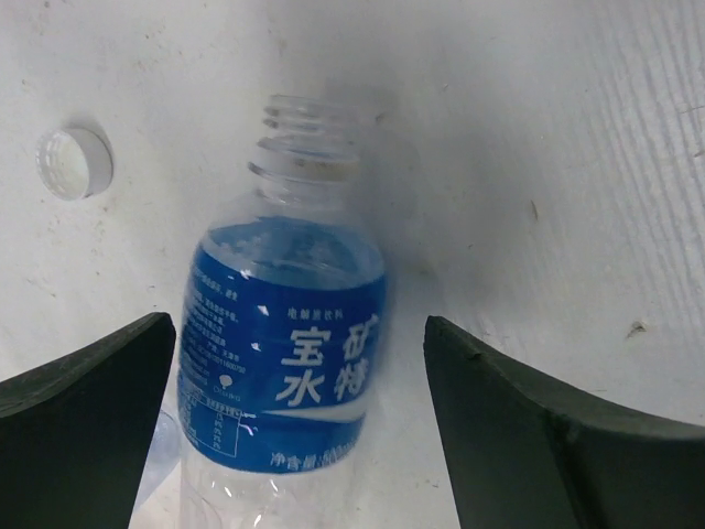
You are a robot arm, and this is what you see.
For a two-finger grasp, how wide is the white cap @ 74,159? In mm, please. ~33 millimeters
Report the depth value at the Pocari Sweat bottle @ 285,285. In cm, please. ~12.6 centimeters
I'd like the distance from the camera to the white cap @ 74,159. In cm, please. ~20.5 centimeters
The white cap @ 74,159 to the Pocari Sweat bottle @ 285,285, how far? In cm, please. ~13.5 centimeters
